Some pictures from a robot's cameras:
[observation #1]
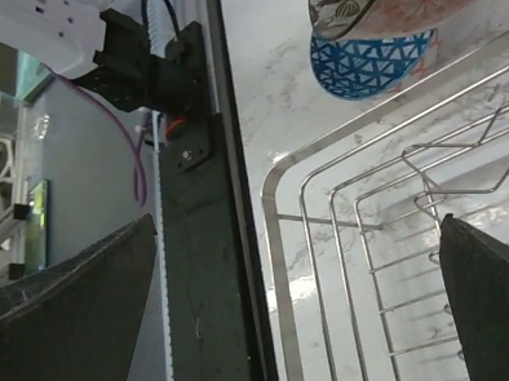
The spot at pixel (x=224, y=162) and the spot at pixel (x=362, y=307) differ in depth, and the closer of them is the spot at pixel (x=362, y=307).
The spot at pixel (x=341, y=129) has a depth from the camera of 31.3 cm.
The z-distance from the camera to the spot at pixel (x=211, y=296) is 53.6 cm.
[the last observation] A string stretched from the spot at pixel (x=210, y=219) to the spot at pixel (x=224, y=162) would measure 6.4 cm.
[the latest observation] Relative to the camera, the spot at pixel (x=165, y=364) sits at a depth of 57.4 cm.
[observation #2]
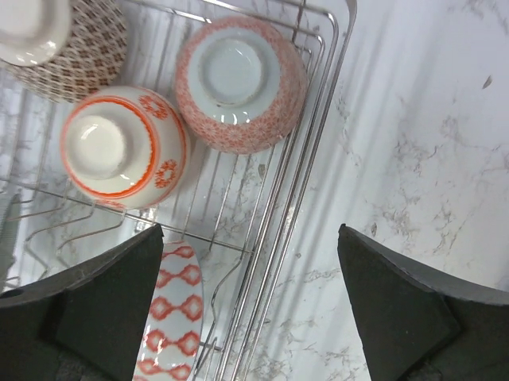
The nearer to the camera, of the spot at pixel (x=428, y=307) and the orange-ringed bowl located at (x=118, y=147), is the spot at pixel (x=428, y=307).
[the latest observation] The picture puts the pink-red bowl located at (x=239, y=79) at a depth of 22.2 cm.
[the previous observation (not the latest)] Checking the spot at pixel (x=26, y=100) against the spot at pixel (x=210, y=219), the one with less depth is the spot at pixel (x=210, y=219).
